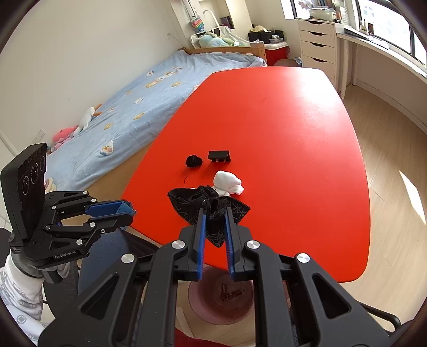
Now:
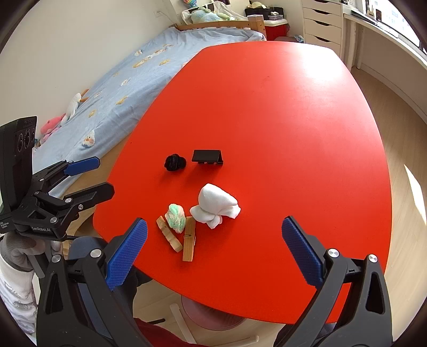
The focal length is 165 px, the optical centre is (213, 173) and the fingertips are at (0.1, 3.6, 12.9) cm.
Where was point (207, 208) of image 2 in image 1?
[220, 185]
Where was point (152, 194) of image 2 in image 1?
[175, 185]
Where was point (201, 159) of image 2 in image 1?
[214, 157]
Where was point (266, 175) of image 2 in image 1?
[262, 167]
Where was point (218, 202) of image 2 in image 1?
[228, 180]
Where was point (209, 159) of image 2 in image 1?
[220, 157]
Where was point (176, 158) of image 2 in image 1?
[195, 157]
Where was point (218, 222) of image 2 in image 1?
[227, 195]
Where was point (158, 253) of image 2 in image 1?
[177, 227]
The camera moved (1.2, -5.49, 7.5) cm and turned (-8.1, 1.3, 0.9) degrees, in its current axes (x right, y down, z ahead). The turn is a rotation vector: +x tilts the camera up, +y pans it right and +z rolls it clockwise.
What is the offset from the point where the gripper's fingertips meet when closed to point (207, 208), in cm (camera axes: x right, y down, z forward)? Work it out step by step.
Same point in image 1: (220, 185)
Lens distortion: small
Corrected for the turn = (220, 185) rotated by (8.1, -1.3, -0.9) degrees = (216, 162)
Shift in y = 162 - 208 = -46 px
Pixels from centre = 162 - 173 = -11 px
Depth = (focal length · move down - pixels from centre · move ahead) / shift = (165 · (-5.49) - (-11) · 7.5) / (-46) = (-905.85 - (-82.5)) / (-46) = -823.35 / (-46) = 17.9 cm
Right of the camera = (x - centre x) · depth / focal length = (207 - 213) · 17.9 / 165 = -0.7 cm
Down from the camera = (y - centre y) · depth / focal length = (208 - 173) · 17.9 / 165 = 3.8 cm
Offset = (right, down, depth) - fingertips = (-0.7, 3.8, 17.9) - (0.1, 3.6, 12.9) = (-0.8, 0.2, 5.0) cm
Is that point where the fingertips would close? no
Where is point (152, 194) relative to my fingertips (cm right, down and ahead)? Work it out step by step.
Same point in image 1: (175, 185)
Lens distortion: small
Corrected for the turn = (175, 185) rotated by (8.1, -1.3, -0.9) degrees = (171, 162)
Shift in y = 162 - 194 = -32 px
Pixels from centre = 162 - 173 = -11 px
Depth = (focal length · move down - pixels from centre · move ahead) / shift = (165 · (-5.49) - (-11) · 7.5) / (-32) = (-905.85 - (-82.5)) / (-32) = -823.35 / (-32) = 25.7 cm
Right of the camera ≈ -10.1 cm
Down from the camera ≈ 3.6 cm
Offset = (right, down, depth) - fingertips = (-10.1, 3.6, 25.7) - (0.1, 3.6, 12.9) = (-10.2, 0.0, 12.8) cm
Is that point where the fingertips would close? no
